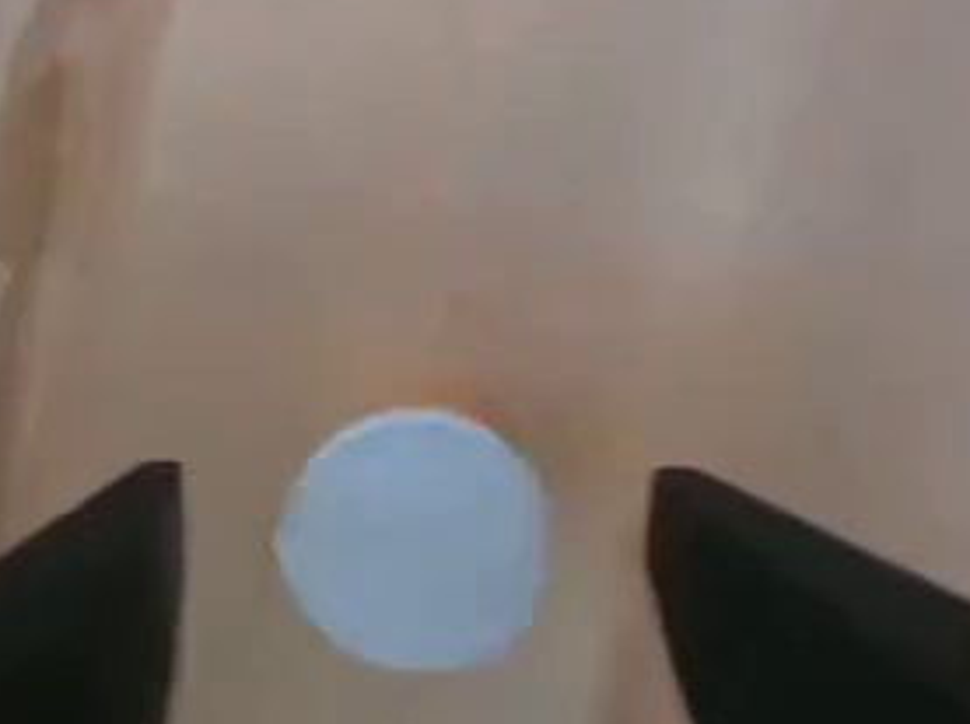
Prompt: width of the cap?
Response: 28mm

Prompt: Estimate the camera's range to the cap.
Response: 115mm

